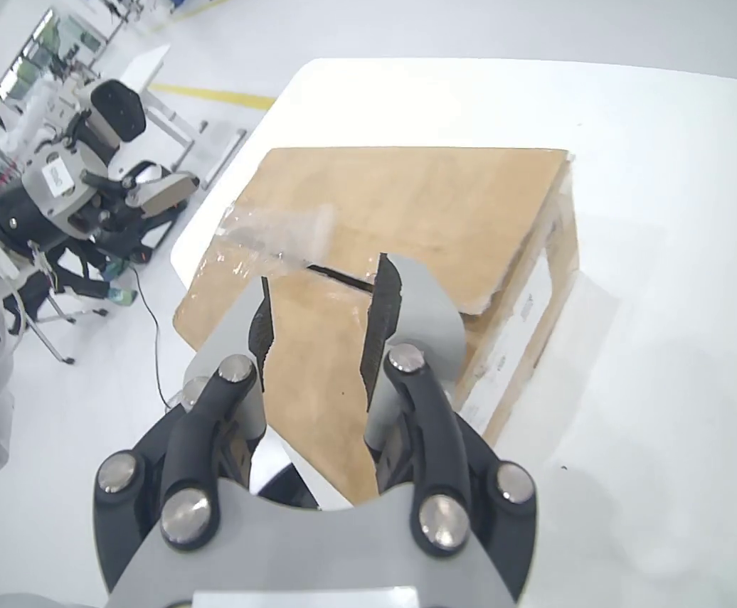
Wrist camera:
Operator: Report the point-to-point distance between the spot at pixel (x=353, y=302) and the spot at pixel (x=405, y=200). (Unit: cm) Roughly is fine. Just the number.
Robot: 9
Operator: Which one is farther, camera-wise: the spot at pixel (x=612, y=452) or the spot at pixel (x=133, y=336)?
Robot: spot at pixel (x=133, y=336)
Operator: Depth to the spot at pixel (x=683, y=382), please. (Unit: cm) Roughly is fine. Just the number.
Robot: 27
Operator: Tell me the distance from the camera to the spot at pixel (x=491, y=503). (Unit: cm) Roughly is fine. Just the number.
Robot: 7
Operator: Work out how far the spot at pixel (x=612, y=452) is from the spot at pixel (x=683, y=382). (Unit: cm) Roughly is fine. Just the number.
Robot: 7
